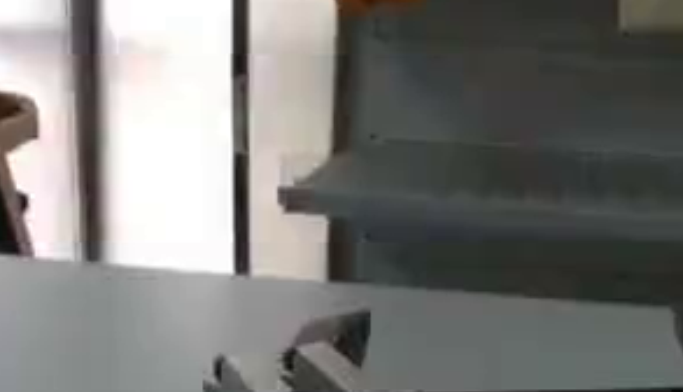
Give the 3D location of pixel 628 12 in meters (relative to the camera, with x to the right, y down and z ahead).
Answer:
(0.393, -0.253, 1.005)

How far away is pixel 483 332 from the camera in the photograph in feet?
1.745

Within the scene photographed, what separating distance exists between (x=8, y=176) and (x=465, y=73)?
3.216ft

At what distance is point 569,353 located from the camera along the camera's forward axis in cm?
49.4

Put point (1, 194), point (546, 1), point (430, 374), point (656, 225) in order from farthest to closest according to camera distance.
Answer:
point (1, 194)
point (546, 1)
point (656, 225)
point (430, 374)

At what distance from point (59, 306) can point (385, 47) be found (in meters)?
1.012

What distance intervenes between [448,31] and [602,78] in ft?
1.004

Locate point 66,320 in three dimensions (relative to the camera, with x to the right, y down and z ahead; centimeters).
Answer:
(-18.0, 8.3, 57.4)

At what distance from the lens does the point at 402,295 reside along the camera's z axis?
604mm

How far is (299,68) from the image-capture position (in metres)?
1.785

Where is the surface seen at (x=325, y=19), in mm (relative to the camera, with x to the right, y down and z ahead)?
(-30, -388, 1737)

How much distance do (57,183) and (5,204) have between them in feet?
0.967

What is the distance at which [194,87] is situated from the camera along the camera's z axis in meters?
1.894

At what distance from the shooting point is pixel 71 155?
204.3 centimetres

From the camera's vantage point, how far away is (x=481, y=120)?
1.475 meters

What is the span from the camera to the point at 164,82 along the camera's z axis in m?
1.919

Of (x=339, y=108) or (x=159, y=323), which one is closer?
(x=159, y=323)

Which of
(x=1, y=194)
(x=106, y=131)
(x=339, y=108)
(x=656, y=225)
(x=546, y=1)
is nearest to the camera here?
(x=656, y=225)

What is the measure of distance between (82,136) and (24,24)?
0.299 meters

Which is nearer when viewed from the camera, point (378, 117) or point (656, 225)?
point (656, 225)

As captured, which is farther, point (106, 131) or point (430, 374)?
point (106, 131)

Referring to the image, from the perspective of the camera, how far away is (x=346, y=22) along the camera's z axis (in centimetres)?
151.3

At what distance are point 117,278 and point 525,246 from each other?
97.1 cm
